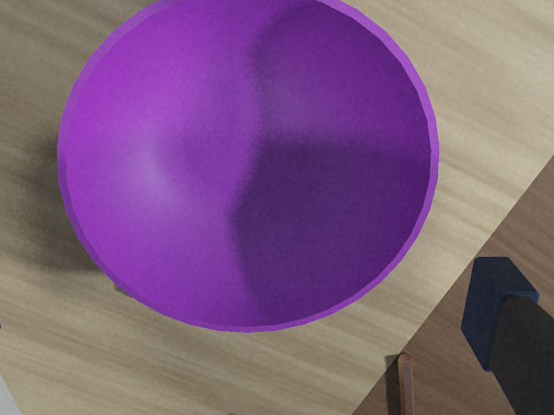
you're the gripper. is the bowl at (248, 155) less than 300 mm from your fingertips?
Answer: yep
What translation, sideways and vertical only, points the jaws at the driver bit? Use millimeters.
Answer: right by 89, down by 146
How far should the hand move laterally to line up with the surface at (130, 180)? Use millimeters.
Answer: left by 43
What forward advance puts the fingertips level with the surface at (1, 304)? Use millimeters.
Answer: 137
